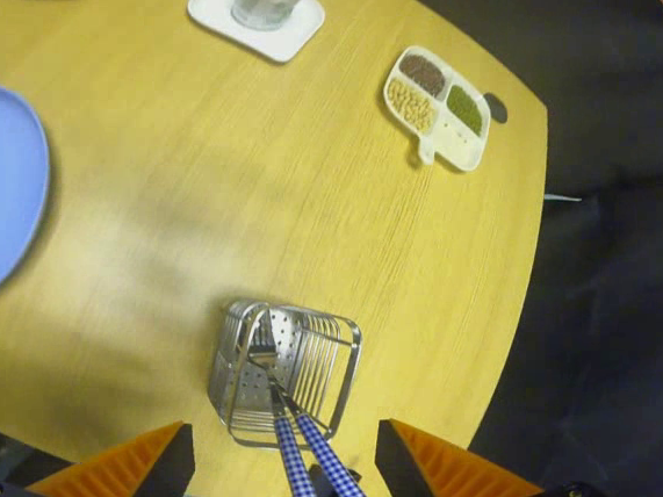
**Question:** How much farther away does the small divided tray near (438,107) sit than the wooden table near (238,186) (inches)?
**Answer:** 4

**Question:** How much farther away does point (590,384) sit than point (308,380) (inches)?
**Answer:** 7

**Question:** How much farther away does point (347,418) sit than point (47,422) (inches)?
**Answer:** 5

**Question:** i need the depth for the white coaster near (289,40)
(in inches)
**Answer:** 14

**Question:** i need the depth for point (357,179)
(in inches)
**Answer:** 15

